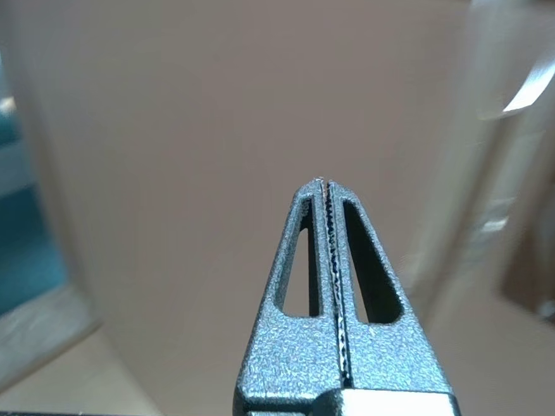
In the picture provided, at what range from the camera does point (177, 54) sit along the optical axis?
1.223ft

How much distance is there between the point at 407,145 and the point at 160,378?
841mm

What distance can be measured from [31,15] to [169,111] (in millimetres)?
388

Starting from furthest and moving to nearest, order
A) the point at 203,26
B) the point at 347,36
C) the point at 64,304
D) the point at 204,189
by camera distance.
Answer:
the point at 64,304, the point at 204,189, the point at 203,26, the point at 347,36

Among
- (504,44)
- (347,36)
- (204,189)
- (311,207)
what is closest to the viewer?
(311,207)

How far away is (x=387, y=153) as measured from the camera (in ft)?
0.784

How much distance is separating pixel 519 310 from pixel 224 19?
0.273 meters

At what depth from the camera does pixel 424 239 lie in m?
0.242

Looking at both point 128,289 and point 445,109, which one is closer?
point 445,109

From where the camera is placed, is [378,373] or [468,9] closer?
[378,373]

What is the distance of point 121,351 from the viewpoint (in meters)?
1.075

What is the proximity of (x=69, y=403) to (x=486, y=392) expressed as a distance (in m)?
1.102

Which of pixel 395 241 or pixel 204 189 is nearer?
pixel 395 241

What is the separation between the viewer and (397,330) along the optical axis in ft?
0.241

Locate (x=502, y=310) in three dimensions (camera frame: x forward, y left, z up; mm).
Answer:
(218, -123, -56)

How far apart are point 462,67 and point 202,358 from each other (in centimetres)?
58.1

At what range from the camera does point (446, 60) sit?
0.632ft

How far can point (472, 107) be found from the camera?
19.1 centimetres

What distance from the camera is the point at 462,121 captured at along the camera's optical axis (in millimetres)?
197

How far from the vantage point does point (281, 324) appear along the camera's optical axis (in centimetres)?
7.2

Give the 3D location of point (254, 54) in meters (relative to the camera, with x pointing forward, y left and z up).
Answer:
(0.296, 0.017, 0.111)

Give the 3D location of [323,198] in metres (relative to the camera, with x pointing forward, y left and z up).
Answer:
(0.108, -0.012, 0.002)

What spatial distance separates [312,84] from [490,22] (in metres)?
0.114
